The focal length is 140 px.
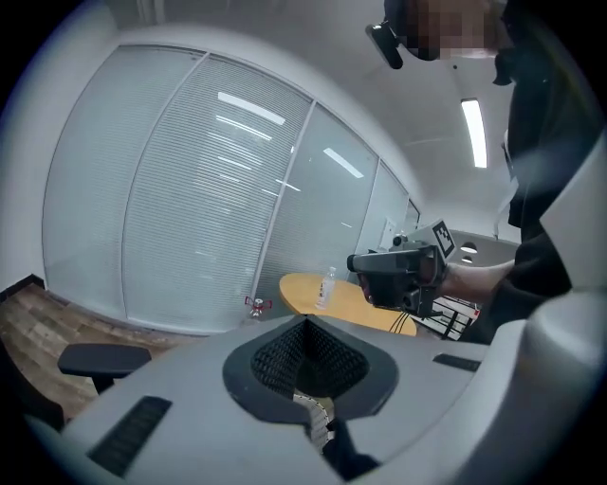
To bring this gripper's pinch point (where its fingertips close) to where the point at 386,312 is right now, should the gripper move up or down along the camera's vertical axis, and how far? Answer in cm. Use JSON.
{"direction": "down", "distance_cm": 40.8}

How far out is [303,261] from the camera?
1.36 m

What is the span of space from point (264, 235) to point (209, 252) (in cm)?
45.0

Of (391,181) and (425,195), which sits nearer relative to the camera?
(391,181)

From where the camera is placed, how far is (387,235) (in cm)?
191.0

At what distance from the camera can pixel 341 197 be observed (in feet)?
4.68

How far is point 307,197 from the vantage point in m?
1.26

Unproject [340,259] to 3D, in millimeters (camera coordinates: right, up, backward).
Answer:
(414, -165, -1568)

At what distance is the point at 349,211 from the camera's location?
1507 mm

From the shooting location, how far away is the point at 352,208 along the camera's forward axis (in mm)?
1519

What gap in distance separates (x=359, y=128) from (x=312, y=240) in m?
1.46

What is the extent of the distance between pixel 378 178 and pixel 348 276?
1.33m

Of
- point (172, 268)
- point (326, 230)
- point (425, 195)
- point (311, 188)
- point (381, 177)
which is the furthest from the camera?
point (425, 195)

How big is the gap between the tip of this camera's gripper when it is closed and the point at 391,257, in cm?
13.2

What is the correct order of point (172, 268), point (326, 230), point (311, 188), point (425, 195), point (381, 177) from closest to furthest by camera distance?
point (172, 268)
point (311, 188)
point (326, 230)
point (381, 177)
point (425, 195)

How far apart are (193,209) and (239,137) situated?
652 millimetres

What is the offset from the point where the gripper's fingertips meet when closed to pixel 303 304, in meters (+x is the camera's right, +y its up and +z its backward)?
(-0.003, -0.257, -0.595)

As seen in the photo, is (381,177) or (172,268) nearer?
(172,268)

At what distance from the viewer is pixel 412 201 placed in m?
2.17

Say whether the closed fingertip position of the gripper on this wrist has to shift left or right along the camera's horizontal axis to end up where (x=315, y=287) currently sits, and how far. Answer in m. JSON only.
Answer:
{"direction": "right", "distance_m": 0.082}

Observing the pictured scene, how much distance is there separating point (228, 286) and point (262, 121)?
140.1 centimetres

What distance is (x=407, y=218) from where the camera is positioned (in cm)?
219.9

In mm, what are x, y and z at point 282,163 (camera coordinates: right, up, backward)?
(-175, 682, -1101)

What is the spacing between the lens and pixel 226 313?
109.7cm

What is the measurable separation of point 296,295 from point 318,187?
98.2cm

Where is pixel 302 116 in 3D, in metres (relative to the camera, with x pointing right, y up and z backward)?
(-0.008, 1.200, -1.081)
